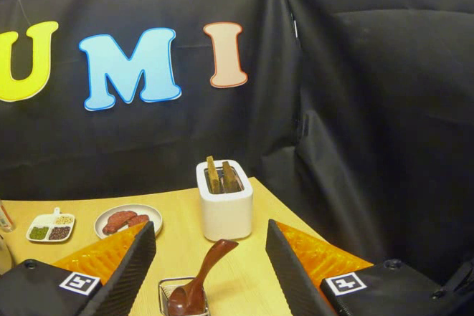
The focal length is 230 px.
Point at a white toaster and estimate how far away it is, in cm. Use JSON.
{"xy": [226, 200], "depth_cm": 49.3}
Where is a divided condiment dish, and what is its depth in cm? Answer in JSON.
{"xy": [50, 228], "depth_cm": 51.1}
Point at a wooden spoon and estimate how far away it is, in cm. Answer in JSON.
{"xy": [205, 271], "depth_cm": 30.5}
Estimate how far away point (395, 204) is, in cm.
60.8
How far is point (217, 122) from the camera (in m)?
0.959
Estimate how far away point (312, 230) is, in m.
0.532
